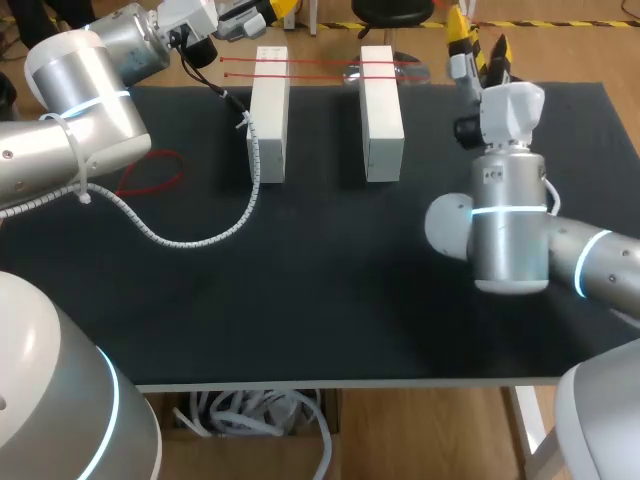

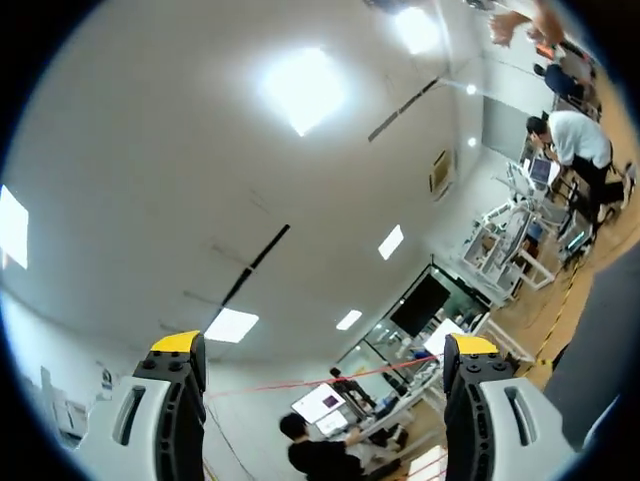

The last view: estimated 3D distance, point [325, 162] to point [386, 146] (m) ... 0.9
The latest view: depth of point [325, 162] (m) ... 1.9
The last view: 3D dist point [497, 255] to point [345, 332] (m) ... 4.0
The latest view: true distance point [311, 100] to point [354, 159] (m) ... 0.9
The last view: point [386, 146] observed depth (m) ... 2.3
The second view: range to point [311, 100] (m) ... 1.4
